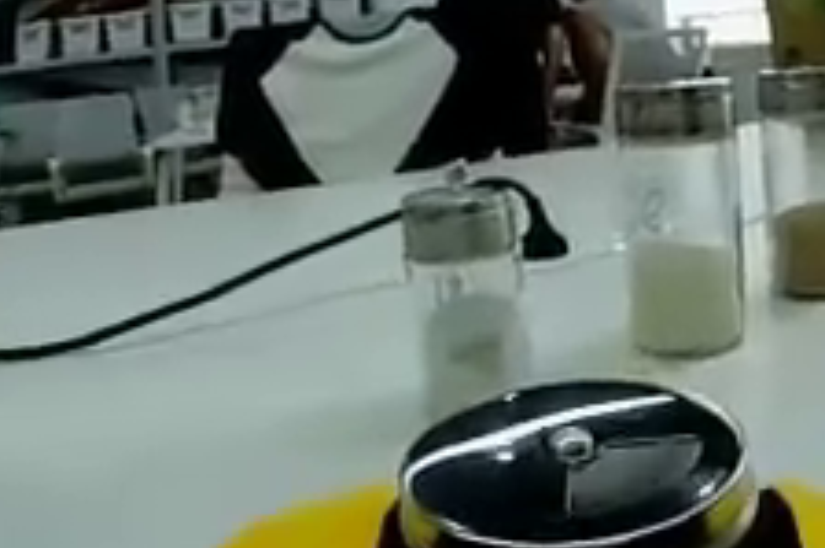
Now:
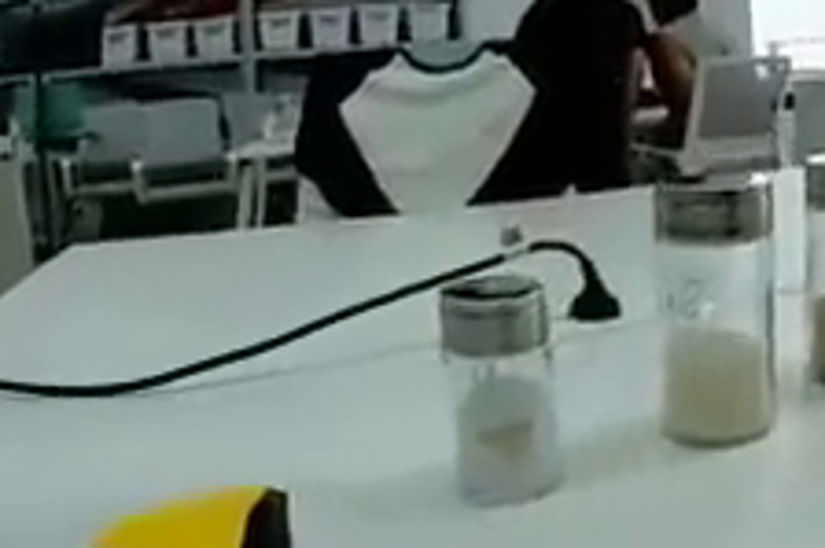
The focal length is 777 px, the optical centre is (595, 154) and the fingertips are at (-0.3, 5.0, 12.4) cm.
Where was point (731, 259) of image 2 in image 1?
[693, 165]
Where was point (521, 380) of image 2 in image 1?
[488, 297]
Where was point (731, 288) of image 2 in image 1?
[692, 201]
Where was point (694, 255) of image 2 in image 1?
[657, 158]
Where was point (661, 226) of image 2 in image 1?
[621, 126]
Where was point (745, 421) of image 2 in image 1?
[717, 330]
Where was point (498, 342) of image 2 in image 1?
[465, 244]
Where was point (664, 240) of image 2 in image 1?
[626, 142]
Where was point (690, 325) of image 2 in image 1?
[654, 238]
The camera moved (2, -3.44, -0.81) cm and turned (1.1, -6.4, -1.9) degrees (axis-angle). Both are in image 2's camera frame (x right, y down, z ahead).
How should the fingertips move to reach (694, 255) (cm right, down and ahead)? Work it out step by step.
Same point in image 1: (657, 158)
Lens distortion: small
Corrected for the turn = (657, 158) rotated by (-1.1, 6.4, 1.9) degrees = (745, 177)
Shift in y = 177 - 255 = -78 px
Pixels from centre = 177 - 154 = 23 px
Depth = (focal length × move down - pixels from centre × move ahead) / shift = (777 × (-3.44) - 23 × (-0.81)) / (-78) = (-2672.88 - (-18.63)) / (-78) = -2654.25 / (-78) = 34.0 cm
Right of the camera = (x - centre x) × depth / focal length = (694 - 595) × 34.0 / 777 = 4.3 cm
Down from the camera = (y - centre y) × depth / focal length = (255 - 154) × 34.0 / 777 = 4.4 cm
From the fingertips = (right, down, depth) - fingertips = (4.3, 4.4, 34.0) - (-0.3, 5.0, 12.4) = (4.6, -0.6, 21.6) cm
Between the fingers? no
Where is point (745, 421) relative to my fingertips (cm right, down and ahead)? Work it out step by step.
Same point in image 1: (717, 330)
Lens distortion: too large to triangulate
Estimated depth ≈ 34.0 cm
Right of the camera ≈ 6.9 cm
Down from the camera ≈ 12.3 cm
From the fingertips = (right, down, depth) - fingertips = (6.9, 12.3, 34.0) - (-0.3, 5.0, 12.4) = (7.2, 7.3, 21.6) cm
Between the fingers? no
